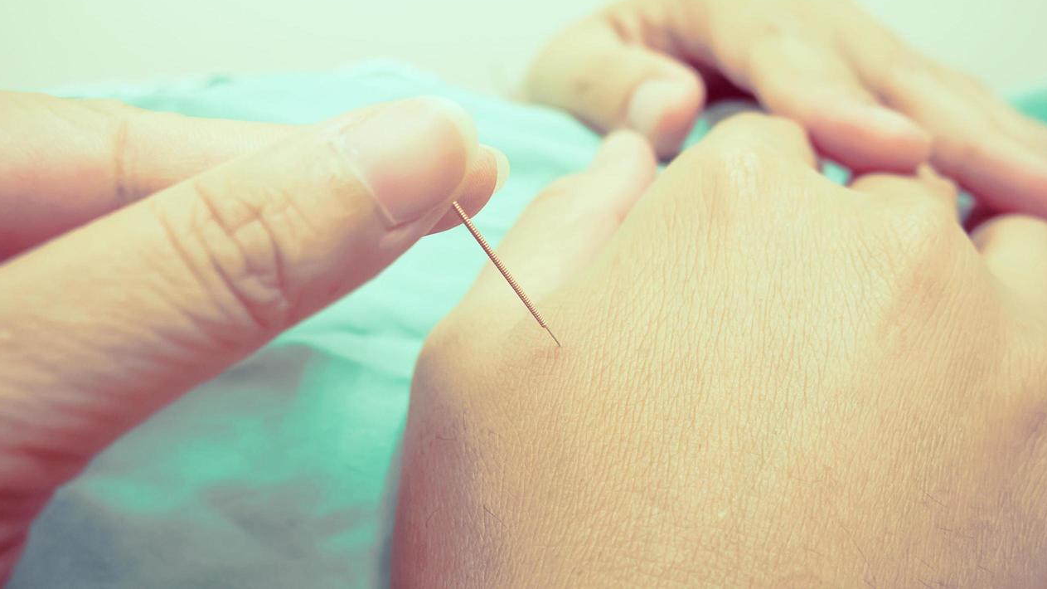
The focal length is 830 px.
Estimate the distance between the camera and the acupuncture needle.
Depth: 3.8in.

